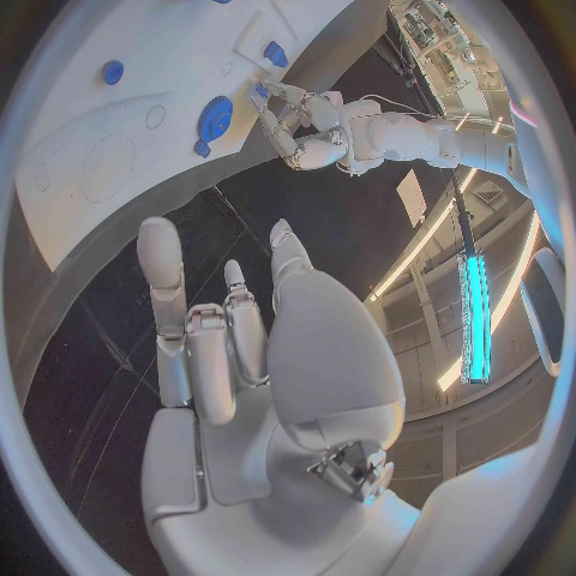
1. What distance separates the surface at (x=361, y=232) from the camera in centimetres? Format: JSON
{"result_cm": 95.4}
2. Taking the surface at (x=221, y=148) as the closer one, how much farther is the surface at (x=323, y=249) in centimetres? Format: JSON
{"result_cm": 76.0}
3. Which of the surface at (x=295, y=222) or the surface at (x=257, y=142) is the shorter distance from the camera? Format: JSON
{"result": "surface at (x=257, y=142)"}
4. Work out how far the surface at (x=149, y=205) is from the camera's viewpoint. In centimetres, please. Format: JSON
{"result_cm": 18.7}
5. What's the range from the camera to the surface at (x=259, y=214) in centimetres? Format: JSON
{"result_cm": 96.1}
6. Find the distance between the surface at (x=295, y=222) and the surface at (x=361, y=232). In centimetres, please. Format: JSON
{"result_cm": 43.5}
